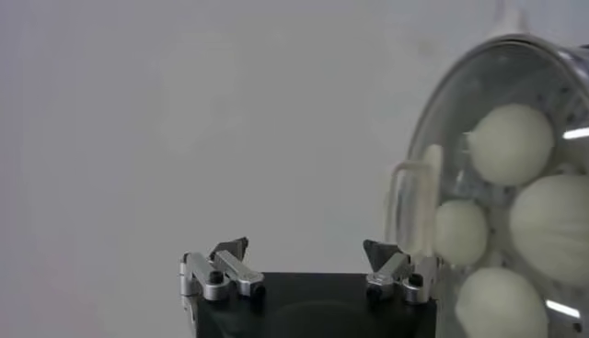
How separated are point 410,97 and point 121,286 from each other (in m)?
0.654

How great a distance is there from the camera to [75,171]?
56.5 cm

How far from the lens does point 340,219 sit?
57.5 centimetres

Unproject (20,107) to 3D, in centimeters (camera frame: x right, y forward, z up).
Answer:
(-51.2, 55.7, 11.8)

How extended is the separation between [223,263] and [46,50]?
635 millimetres

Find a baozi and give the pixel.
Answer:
(511,142)

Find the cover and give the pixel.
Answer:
(479, 119)

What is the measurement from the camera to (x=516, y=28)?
1.868 ft

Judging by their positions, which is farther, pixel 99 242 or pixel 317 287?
pixel 99 242

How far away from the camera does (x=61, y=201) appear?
0.567m

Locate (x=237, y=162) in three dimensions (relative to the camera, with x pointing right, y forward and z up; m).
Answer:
(-0.110, 0.573, 0.016)

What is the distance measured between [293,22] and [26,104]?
522 mm

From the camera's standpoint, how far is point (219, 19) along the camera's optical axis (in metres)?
0.574

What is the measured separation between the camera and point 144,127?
22.49 inches

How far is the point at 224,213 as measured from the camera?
0.573 meters

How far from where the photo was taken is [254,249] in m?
0.575

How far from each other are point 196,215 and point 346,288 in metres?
0.473

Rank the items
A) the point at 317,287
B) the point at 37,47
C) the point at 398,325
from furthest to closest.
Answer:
the point at 37,47 > the point at 317,287 > the point at 398,325

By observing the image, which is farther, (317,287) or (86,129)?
(86,129)
